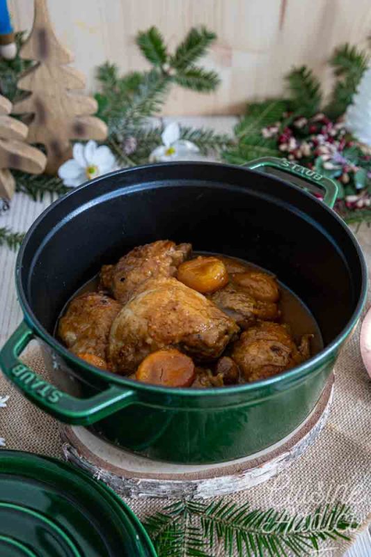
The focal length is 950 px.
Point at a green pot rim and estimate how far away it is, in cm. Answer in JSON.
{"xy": [193, 393], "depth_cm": 61.9}
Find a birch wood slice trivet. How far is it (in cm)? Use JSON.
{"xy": [188, 475], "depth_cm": 71.4}
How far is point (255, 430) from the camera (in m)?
0.685
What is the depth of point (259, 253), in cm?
84.1
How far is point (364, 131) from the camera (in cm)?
104.5
